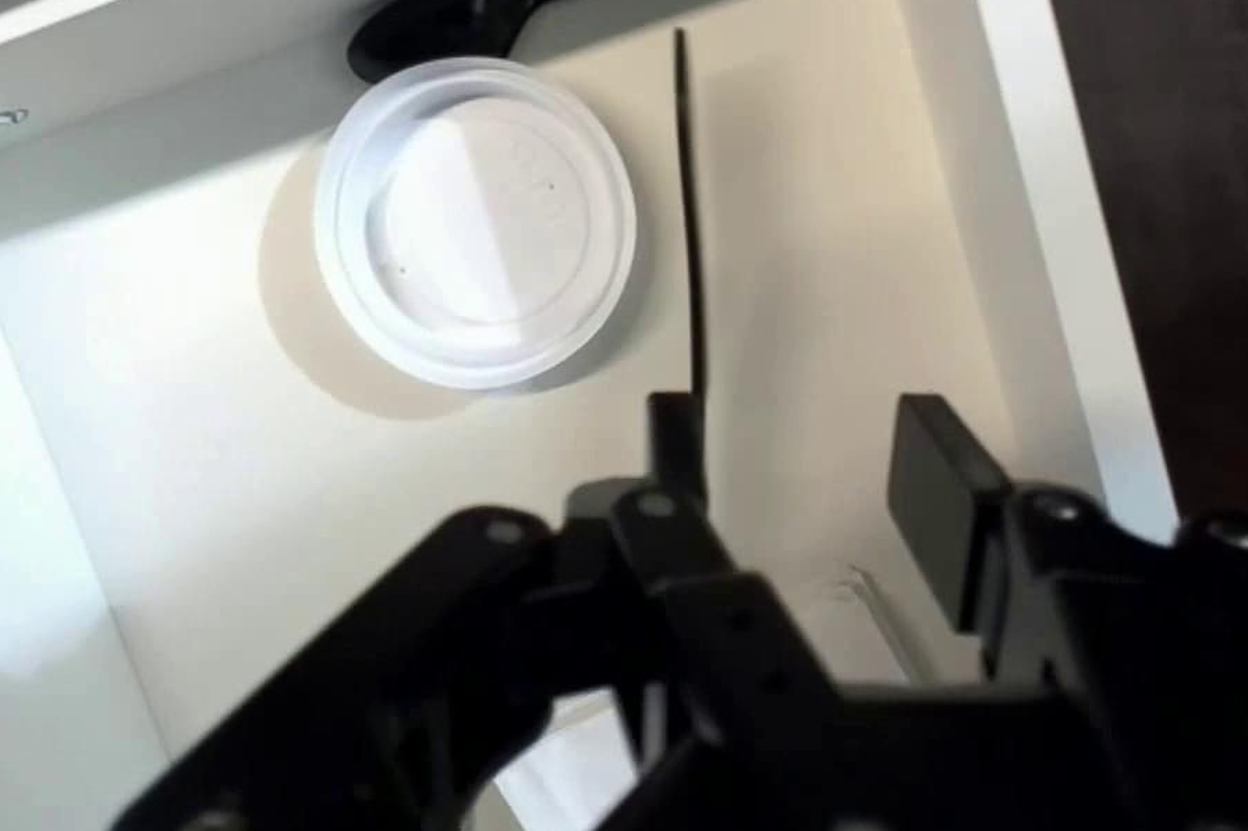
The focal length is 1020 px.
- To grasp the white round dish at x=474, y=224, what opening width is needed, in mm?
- 93 mm
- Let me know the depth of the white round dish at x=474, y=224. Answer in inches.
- 11.8 in
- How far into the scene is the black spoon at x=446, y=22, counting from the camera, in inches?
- 11.2 in
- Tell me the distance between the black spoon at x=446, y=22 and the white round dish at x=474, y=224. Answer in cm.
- 5.7 cm
